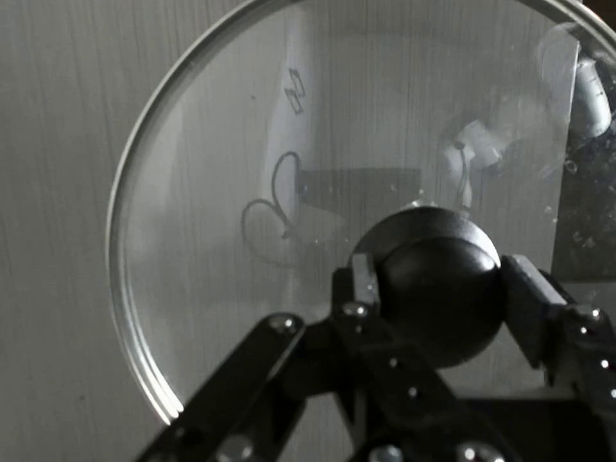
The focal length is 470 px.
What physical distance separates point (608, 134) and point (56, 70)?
27.7 centimetres

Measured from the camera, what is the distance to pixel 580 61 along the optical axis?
0.19m

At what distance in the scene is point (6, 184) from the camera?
28.2 centimetres

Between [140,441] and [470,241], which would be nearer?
[470,241]

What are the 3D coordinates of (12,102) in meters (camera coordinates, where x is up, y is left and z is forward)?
(0.070, 0.159, 0.270)

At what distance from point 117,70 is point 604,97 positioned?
9.49 inches

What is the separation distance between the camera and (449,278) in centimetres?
15.1

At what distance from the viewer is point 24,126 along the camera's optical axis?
27.3 cm

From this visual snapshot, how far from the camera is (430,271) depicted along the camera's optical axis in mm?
151

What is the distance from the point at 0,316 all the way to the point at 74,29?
0.569 ft

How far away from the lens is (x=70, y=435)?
31.8cm

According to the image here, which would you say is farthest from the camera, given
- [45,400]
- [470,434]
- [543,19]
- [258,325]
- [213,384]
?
[45,400]

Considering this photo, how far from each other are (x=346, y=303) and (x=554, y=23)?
6.06 inches

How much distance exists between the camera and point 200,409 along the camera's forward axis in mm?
91

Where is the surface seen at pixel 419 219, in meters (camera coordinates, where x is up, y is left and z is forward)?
(0.004, -0.040, 0.165)

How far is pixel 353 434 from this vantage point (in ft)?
0.38
